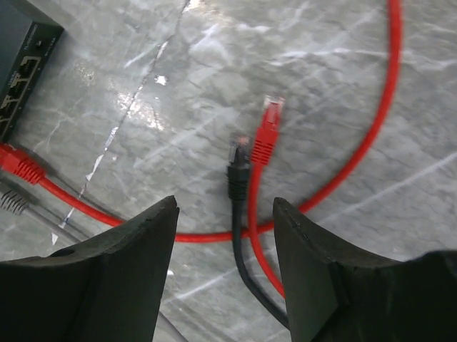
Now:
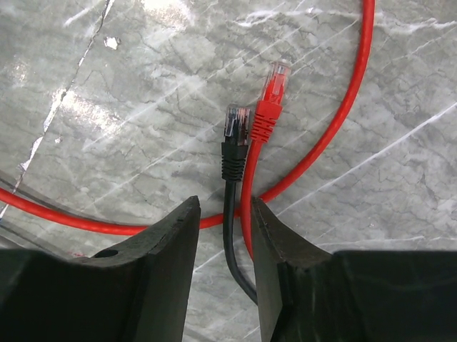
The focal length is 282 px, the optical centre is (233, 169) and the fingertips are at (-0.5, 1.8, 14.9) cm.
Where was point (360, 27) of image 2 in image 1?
[386, 64]
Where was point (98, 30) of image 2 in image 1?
[151, 70]
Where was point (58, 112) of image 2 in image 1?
[116, 135]
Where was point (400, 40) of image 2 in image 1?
[430, 76]
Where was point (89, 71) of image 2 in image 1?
[142, 103]
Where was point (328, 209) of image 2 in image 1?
[351, 231]
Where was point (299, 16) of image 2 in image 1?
[327, 55]
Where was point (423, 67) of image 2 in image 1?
[454, 101]
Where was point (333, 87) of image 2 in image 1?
[359, 119]
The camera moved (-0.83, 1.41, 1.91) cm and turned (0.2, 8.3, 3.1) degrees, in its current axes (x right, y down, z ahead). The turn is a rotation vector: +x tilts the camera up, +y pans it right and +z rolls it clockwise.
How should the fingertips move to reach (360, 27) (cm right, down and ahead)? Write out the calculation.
Match in image 1: (386, 64)
Lens distortion: small
Without the rotation = (386, 64) rotated by (-0.2, -8.3, -3.1) degrees = (331, 65)
Shift in y = 65 - 27 = 38 px
Pixels from centre = 65 - 169 = -104 px
Depth = (focal length · move down - pixels from centre · move ahead) / shift = (282 · 1.41 - (-104) · 1.91) / 38 = (397.62 - (-198.64)) / 38 = 596.26 / 38 = 15.7 cm
Right of the camera = (x - centre x) · depth / focal length = (360 - 233) · 15.7 / 282 = 7.1 cm
Down from the camera = (y - centre y) · depth / focal length = (27 - 169) · 15.7 / 282 = -7.9 cm
From the fingertips = (right, down, depth) - fingertips = (7.1, -7.9, 15.7) - (-0.5, 1.8, 14.9) = (7.6, -9.7, 0.8) cm
Would the fingertips close on that exact spot? no
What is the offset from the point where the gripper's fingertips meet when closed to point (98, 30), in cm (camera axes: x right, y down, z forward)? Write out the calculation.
Match in image 1: (151, 70)
Lens distortion: small
Without the rotation = (151, 70) rotated by (-0.2, -8.3, -3.1) degrees = (99, 71)
Shift in y = 71 - 30 = 41 px
Pixels from centre = 71 - 169 = -98 px
Depth = (focal length · move down - pixels from centre · move ahead) / shift = (282 · 1.41 - (-98) · 1.91) / 41 = (397.62 - (-187.18)) / 41 = 584.8 / 41 = 14.3 cm
Right of the camera ≈ -7.0 cm
Down from the camera ≈ -7.1 cm
From the fingertips = (right, down, depth) - fingertips = (-7.0, -7.1, 14.3) - (-0.5, 1.8, 14.9) = (-6.5, -8.9, -0.6) cm
Would the fingertips close on that exact spot? no
